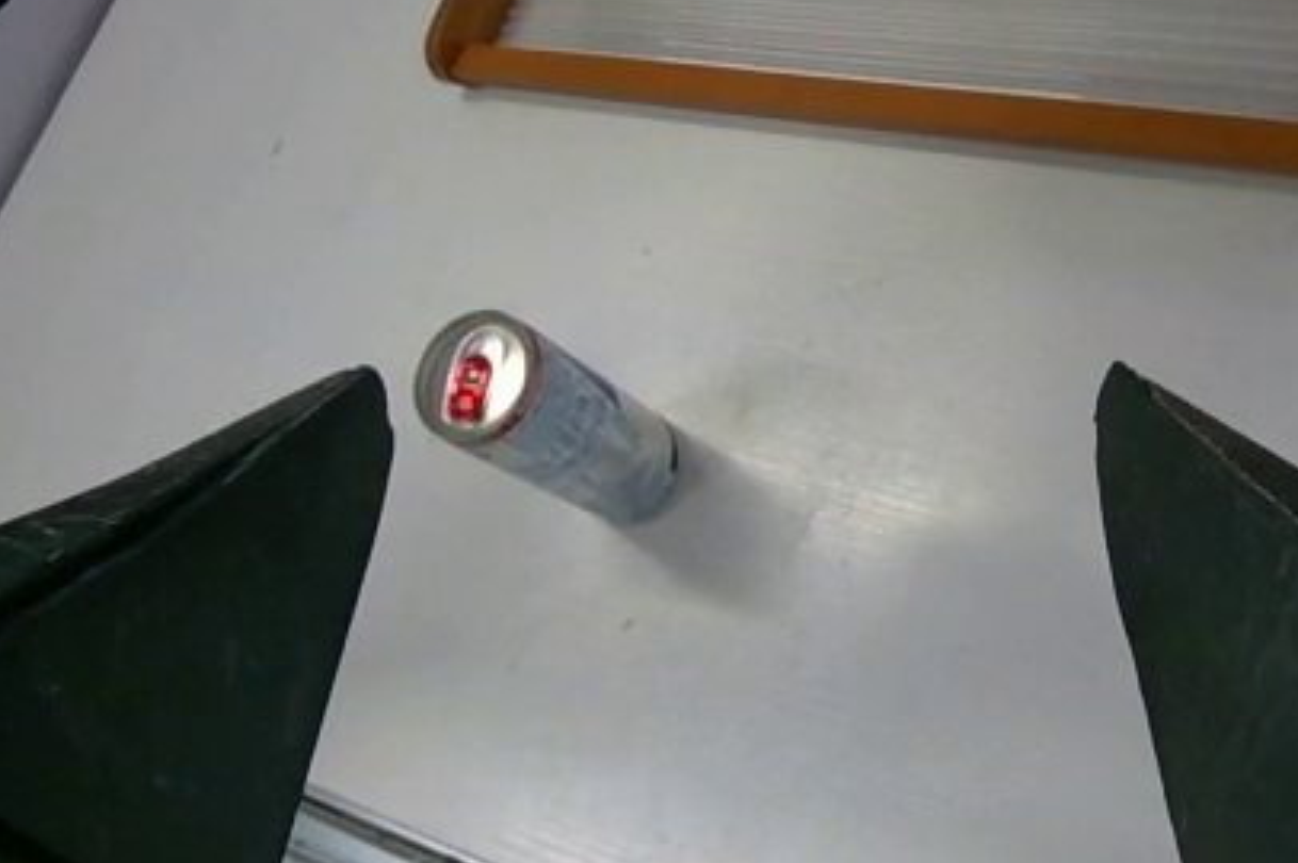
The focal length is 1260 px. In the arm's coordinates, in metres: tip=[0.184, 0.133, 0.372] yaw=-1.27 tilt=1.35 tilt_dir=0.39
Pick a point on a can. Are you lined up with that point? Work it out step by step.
Can: pixel (503, 391)
Going straight down, the gripper lands at: (1147, 715)
Error right in the image ≈ -0.199 m
Error up in the image ≈ 0.105 m
Image right, in the arm's axes = (cos(yaw), sin(yaw)) = (cos(-1.27), sin(-1.27)) = (0.296, -0.955)
Image up, in the arm's axes = (-sin(yaw), cos(yaw)) = (0.955, 0.296)
Move = error right × image right + error up × image up = -0.199 × (0.296, -0.955) + 0.105 × (0.955, 0.296) = (0.041, 0.221) m
Goal = tip + move = (0.184, 0.133) + (0.041, 0.221) = (0.225, 0.354) m
Length of the move = √(0.041² + 0.221²) = 0.225 m
Lined up (within 0.02 m)? 0.225 ≥ 0.02, so no
